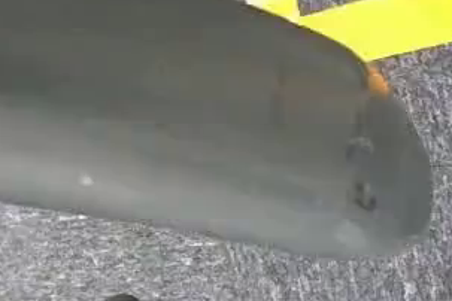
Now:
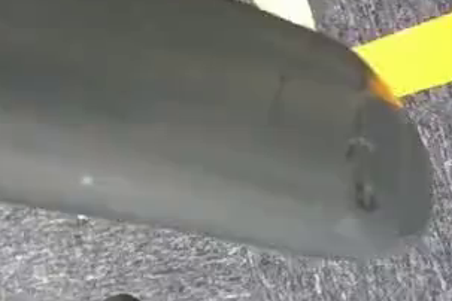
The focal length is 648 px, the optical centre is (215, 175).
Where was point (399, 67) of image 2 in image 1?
[371, 31]
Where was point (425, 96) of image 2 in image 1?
[396, 61]
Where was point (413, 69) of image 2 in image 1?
[386, 34]
